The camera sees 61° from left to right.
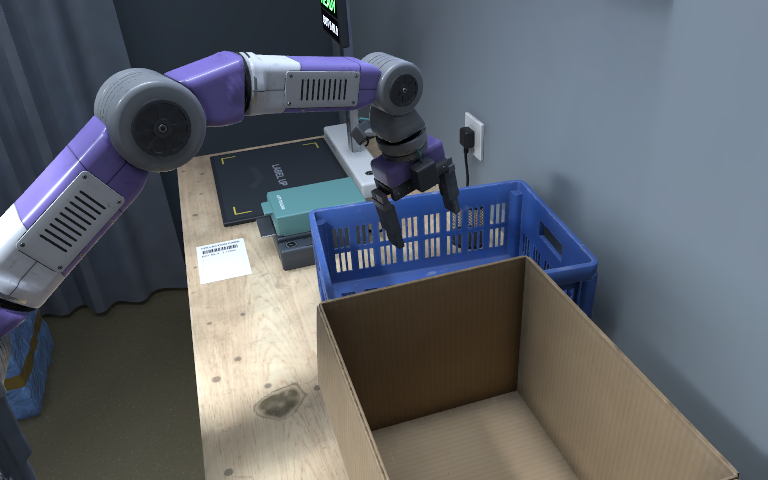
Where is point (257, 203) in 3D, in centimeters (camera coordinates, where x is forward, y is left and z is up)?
(150.6, 29.5, 8.5)

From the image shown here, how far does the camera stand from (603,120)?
0.945m

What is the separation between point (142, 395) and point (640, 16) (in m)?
2.056

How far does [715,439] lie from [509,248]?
50.6 centimetres

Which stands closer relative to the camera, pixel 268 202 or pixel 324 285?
pixel 324 285

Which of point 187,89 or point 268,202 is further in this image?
point 268,202

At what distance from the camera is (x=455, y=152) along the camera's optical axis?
1.542m

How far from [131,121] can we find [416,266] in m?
0.700

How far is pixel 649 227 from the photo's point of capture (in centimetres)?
89.3

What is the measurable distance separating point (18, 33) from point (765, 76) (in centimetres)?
224.6

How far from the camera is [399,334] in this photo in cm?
83.8

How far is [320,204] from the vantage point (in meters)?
1.288

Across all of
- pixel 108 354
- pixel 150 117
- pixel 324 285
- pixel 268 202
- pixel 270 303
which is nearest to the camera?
pixel 150 117

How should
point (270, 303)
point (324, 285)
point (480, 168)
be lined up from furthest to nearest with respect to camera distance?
point (480, 168)
point (270, 303)
point (324, 285)

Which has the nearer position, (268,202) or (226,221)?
(268,202)

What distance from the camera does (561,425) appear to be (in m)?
0.838

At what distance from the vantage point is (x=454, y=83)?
57.51 inches

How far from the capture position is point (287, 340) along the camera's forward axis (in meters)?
1.098

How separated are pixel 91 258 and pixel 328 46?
50.10 inches

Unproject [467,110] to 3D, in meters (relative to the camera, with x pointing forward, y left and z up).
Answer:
(1.421, -0.184, 0.285)

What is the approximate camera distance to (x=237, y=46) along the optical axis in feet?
8.217

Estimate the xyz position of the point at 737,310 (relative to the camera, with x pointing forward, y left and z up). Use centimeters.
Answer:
(76.5, -41.9, -8.4)

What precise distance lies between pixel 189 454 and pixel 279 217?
1149 mm
